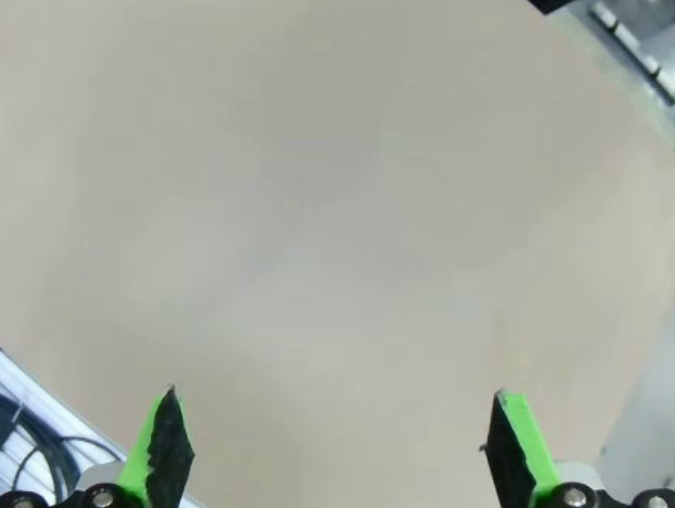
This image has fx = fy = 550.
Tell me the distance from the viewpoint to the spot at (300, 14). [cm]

47.8 cm

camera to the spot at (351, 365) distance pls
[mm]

455 mm

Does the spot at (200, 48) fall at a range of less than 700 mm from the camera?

yes

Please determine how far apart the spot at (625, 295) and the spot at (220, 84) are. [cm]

46.1 cm

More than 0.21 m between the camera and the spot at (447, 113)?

yes

